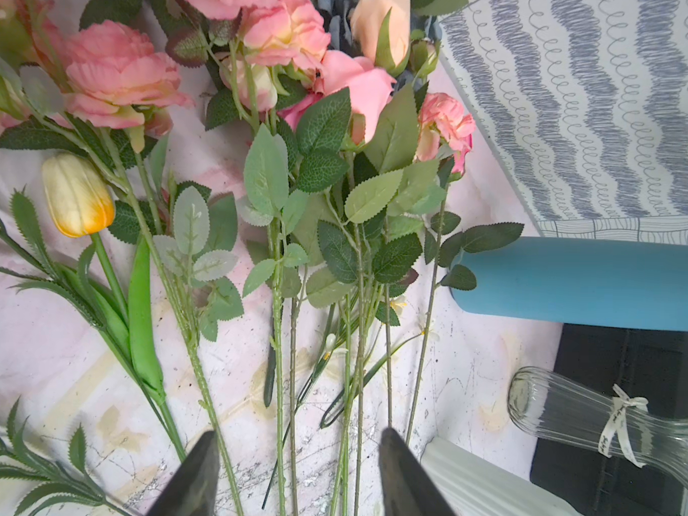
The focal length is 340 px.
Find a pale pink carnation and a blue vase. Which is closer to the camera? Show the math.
Pale pink carnation: pixel (284, 36), depth ≈ 19.6 cm
Blue vase: pixel (586, 282), depth ≈ 33.2 cm
Depths: 19.6 < 33.2
Closer to the camera: pale pink carnation
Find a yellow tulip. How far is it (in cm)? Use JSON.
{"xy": [76, 192], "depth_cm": 18.6}
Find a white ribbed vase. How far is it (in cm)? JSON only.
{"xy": [529, 514], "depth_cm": 33.1}
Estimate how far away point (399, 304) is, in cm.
37.1
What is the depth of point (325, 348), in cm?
31.6
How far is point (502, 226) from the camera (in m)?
0.382
